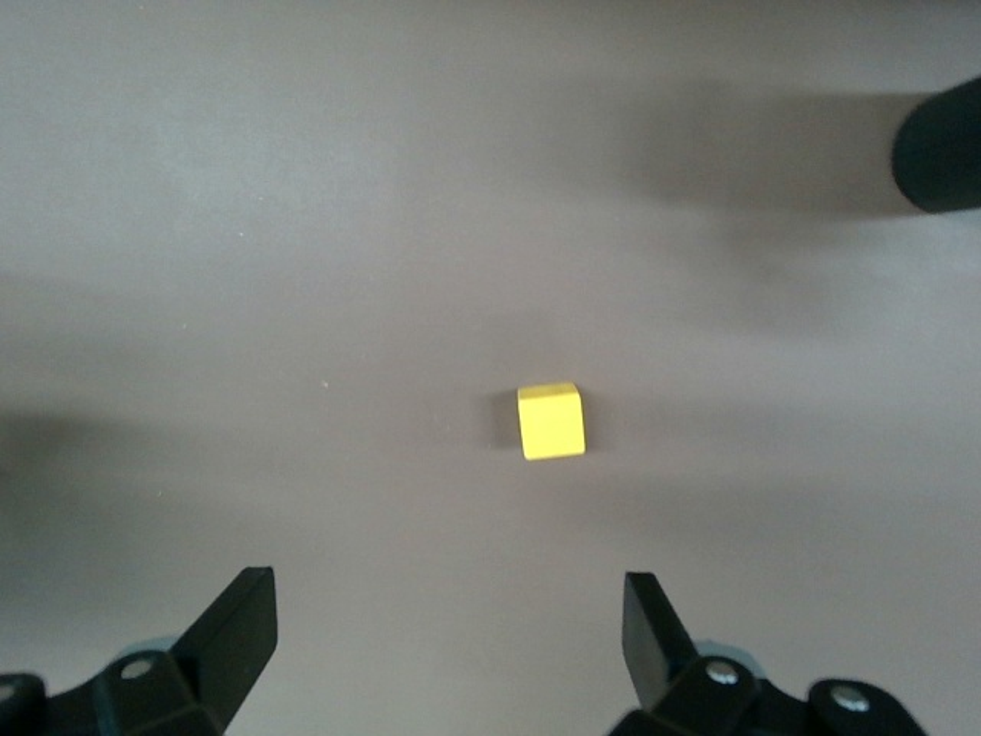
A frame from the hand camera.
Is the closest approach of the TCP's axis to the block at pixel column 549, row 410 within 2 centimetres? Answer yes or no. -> no
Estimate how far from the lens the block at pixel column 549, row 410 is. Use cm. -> 47.2
